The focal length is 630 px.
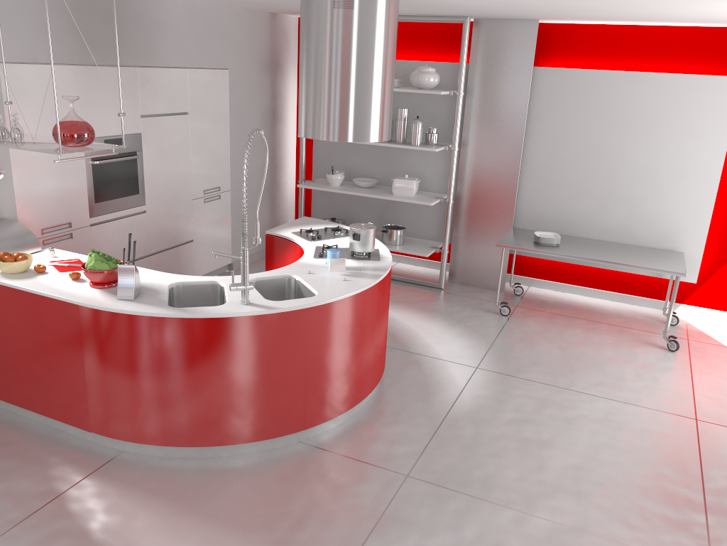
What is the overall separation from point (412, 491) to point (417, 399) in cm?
99

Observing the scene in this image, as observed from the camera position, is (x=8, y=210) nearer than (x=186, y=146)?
Yes

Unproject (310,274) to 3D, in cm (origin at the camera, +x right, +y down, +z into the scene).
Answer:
(-33, 1, 391)

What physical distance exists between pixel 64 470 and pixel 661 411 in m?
3.75

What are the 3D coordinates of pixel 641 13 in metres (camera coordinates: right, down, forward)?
(2.05, -1.92, 4.65)

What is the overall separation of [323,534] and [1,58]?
136 inches

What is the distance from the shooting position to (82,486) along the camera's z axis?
3243 mm

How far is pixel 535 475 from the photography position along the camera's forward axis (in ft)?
11.6

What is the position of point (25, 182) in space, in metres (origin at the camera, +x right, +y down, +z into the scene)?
(-2.28, -0.61, 4.24)

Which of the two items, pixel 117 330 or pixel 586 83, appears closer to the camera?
pixel 117 330

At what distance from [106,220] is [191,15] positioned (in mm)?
1936

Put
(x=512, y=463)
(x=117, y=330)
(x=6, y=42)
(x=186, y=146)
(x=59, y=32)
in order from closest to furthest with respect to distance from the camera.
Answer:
(x=117, y=330) → (x=512, y=463) → (x=6, y=42) → (x=59, y=32) → (x=186, y=146)

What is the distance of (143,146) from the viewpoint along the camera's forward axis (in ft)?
17.0

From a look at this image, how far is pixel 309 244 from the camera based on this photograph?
455 centimetres

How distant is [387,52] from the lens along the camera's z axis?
4.04m

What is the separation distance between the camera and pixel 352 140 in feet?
13.4

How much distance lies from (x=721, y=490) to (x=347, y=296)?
234 cm

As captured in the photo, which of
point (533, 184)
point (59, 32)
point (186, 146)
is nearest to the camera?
point (59, 32)

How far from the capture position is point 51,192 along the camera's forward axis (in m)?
4.44

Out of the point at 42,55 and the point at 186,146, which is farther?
the point at 186,146

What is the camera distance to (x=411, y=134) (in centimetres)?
596

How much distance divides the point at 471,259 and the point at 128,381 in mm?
4000

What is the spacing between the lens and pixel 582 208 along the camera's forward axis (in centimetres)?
598
